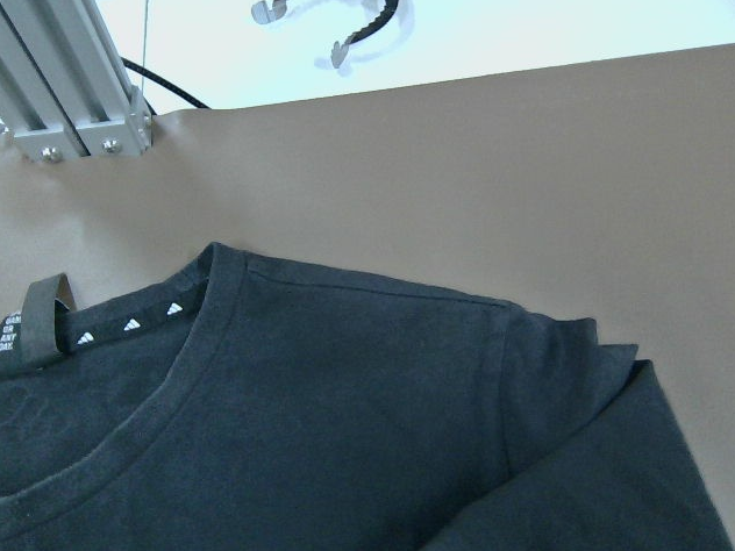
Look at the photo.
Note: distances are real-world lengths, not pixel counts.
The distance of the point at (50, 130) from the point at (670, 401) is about three hundred thirty-seven millimetres.
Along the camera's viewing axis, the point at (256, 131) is three hundred twenty-six millimetres out.
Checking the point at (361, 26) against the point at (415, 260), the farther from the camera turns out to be the point at (361, 26).
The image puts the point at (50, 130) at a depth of two hundred eighty-eight millimetres.
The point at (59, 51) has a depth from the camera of two hundred fifty-five millimetres.
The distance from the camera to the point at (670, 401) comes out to two hundred forty millimetres.
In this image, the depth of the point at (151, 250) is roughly two hundred eighty millimetres.
